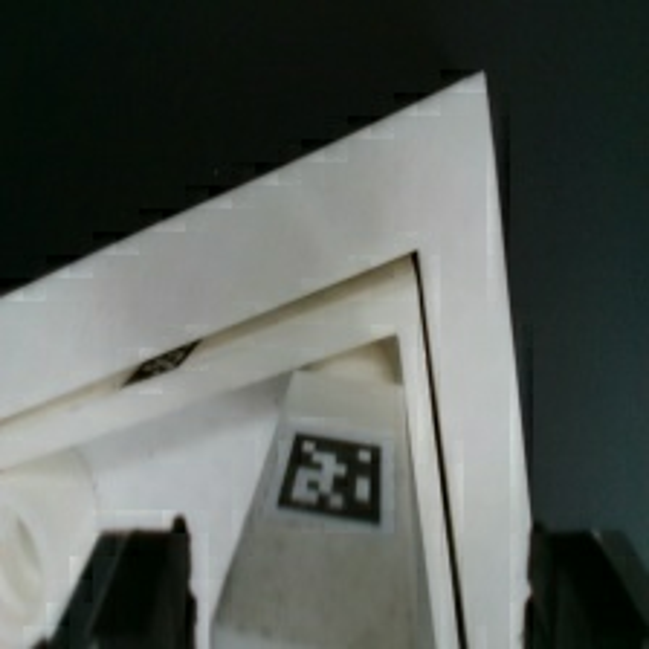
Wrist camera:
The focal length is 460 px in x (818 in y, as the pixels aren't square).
**Distance from camera to pixel (331, 94) minus distance to pixel (253, 563): what is it? Use cm. Digits only.**
6.9

**How far is pixel (273, 525) from where the picture was taken? Use cm. Digits only.**
8.1

**Please report the distance between the lens and pixel (349, 375). Use cm. Digits only.**
12.6

